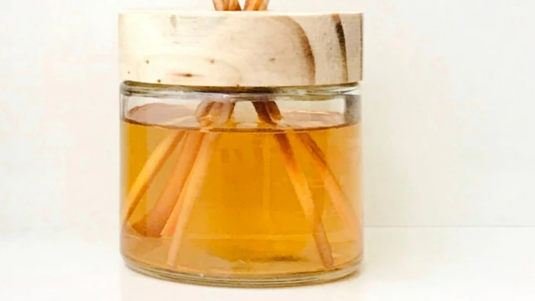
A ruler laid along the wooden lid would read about 7.9 cm.
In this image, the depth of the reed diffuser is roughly 56.8 cm.
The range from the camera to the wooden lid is 56.9 cm.
